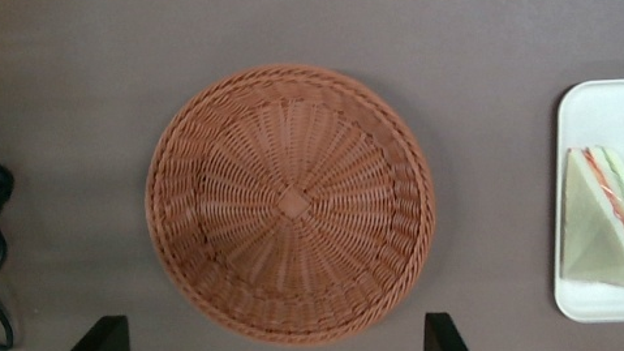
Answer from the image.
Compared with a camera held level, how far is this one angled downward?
about 75°
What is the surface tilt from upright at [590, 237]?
about 11°
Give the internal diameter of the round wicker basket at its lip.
about 273 millimeters
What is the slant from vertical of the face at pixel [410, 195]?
about 36°
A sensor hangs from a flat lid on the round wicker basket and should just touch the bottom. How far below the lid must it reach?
about 43 millimeters
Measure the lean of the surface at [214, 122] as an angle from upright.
about 39°
